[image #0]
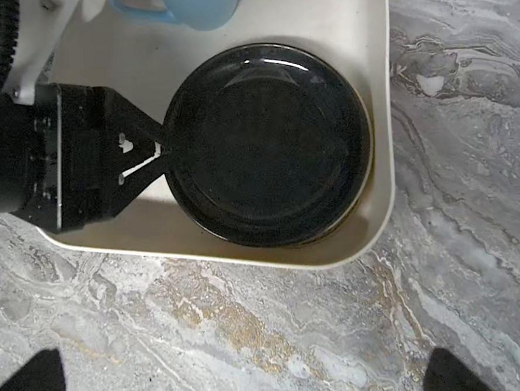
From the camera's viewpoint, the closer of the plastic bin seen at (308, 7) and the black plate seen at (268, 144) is the black plate.
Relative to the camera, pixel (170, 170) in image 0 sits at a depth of 29.2 centimeters.
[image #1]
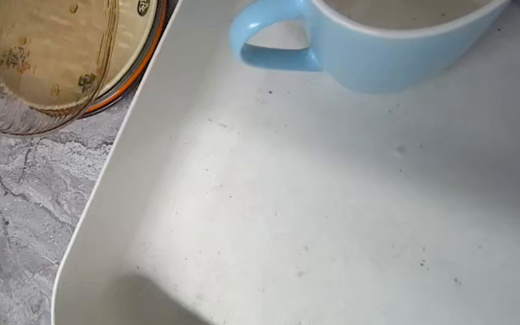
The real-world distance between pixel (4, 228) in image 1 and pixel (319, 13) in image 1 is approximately 27.7 centimeters.
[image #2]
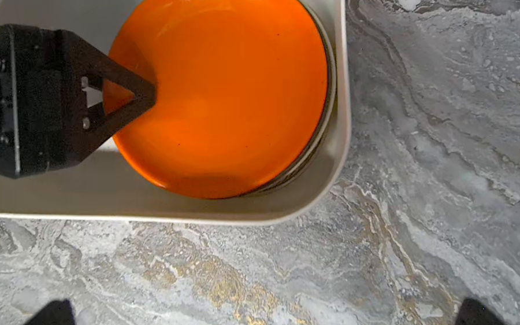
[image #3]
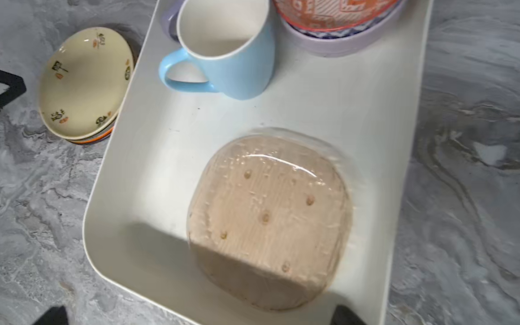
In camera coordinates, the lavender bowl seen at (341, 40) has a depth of 27.3 centimeters.
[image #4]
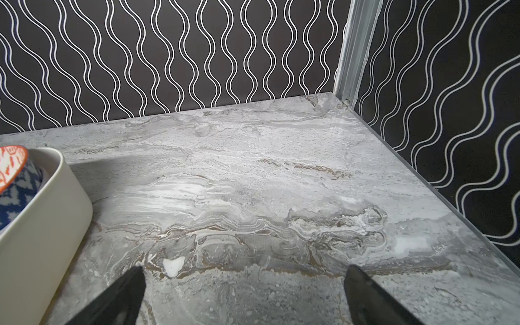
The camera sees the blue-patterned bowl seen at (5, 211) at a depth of 14.3 centimeters.
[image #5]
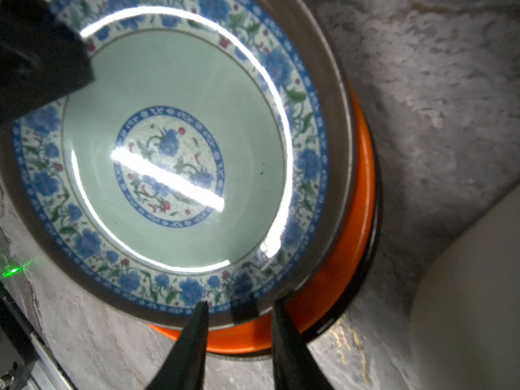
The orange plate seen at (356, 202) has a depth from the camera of 8.4 centimeters.
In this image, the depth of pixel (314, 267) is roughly 8.9 centimeters.
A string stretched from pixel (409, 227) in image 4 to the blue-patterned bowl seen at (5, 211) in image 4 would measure 36.0 centimeters.
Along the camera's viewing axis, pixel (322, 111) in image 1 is 27.2 centimeters out.
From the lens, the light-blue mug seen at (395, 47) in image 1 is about 17.9 centimeters away.
